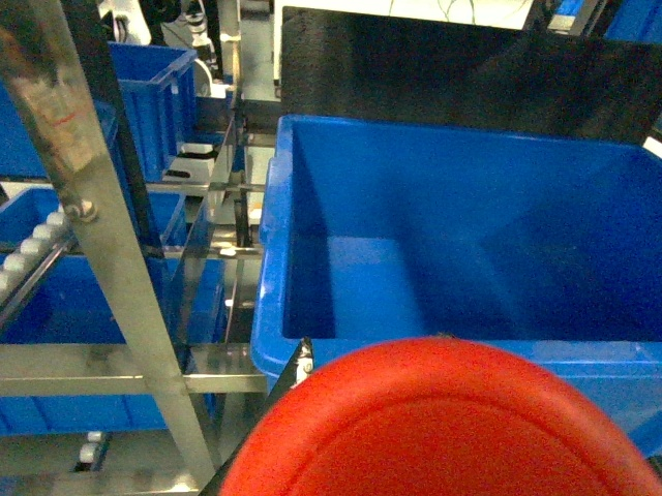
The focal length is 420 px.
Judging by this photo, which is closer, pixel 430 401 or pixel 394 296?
pixel 430 401

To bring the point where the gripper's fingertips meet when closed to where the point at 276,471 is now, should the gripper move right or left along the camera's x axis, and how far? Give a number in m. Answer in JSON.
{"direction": "left", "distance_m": 0.018}

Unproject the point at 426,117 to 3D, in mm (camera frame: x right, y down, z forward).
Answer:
(104, -170, 508)

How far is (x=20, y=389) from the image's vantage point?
1.262 ft

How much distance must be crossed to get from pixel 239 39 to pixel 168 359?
706mm

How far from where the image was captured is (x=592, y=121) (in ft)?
1.730

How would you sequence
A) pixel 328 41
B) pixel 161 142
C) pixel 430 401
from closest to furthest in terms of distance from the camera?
1. pixel 430 401
2. pixel 328 41
3. pixel 161 142

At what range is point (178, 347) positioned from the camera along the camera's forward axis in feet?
1.223

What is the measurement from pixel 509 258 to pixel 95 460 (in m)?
0.745

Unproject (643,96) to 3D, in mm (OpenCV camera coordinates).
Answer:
(375, -199, 515)

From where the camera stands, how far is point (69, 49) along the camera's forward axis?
0.177 metres

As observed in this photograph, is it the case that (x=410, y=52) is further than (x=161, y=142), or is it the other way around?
(x=161, y=142)

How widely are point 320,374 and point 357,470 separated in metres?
0.023

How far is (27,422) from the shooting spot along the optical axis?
678 mm

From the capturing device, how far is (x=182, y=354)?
39.0 cm

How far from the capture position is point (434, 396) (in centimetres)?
10.6

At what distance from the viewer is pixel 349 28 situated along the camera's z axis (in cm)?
44.7

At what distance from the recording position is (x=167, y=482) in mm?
678

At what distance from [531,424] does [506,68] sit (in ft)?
1.651

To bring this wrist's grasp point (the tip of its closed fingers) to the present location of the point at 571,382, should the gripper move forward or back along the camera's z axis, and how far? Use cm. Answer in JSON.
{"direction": "forward", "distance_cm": 16.7}

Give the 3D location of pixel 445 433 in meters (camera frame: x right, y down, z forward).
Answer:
(0.021, 0.035, 0.083)

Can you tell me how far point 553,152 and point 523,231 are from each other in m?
0.124

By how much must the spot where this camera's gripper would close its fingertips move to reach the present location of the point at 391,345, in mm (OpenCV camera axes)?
(2, -5, -16)

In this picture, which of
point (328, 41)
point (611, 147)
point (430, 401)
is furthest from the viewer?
point (611, 147)

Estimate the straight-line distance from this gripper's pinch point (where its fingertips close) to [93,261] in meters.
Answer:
0.241

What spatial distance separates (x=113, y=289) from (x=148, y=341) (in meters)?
0.069
